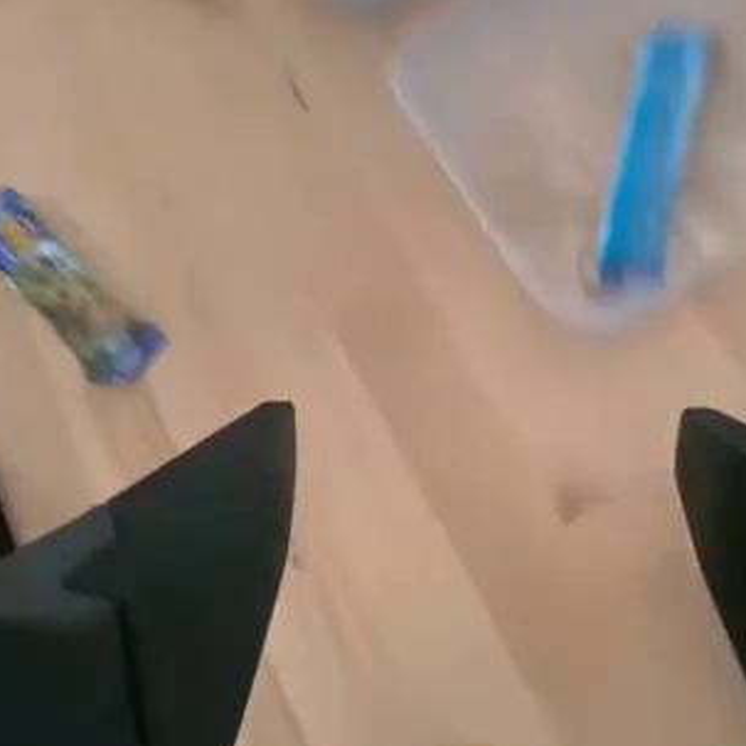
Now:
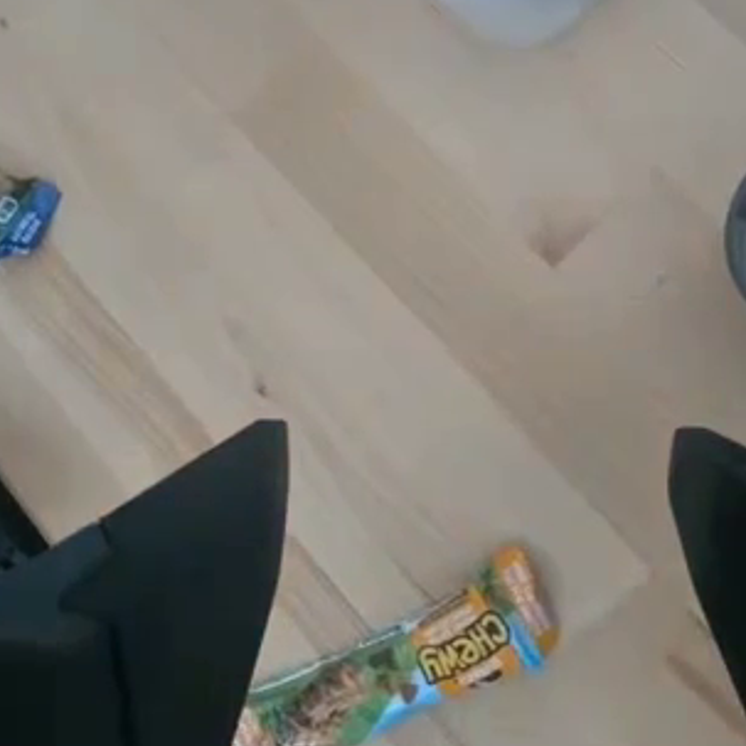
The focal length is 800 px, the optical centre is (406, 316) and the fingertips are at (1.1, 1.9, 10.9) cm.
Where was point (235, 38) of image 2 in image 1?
[351, 264]
